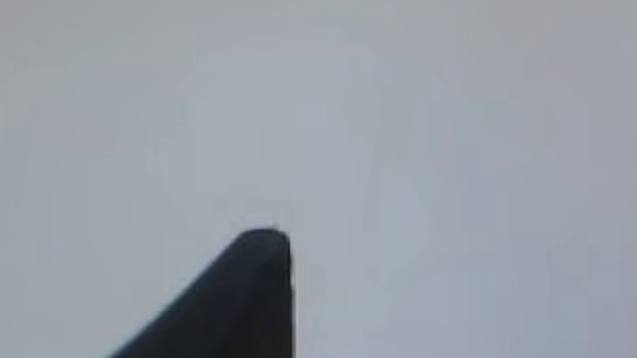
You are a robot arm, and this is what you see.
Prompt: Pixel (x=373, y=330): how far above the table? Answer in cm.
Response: 0.0 centimetres.

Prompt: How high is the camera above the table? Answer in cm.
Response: 33.9 centimetres.

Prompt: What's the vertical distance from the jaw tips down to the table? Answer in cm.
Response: 22.5 centimetres.

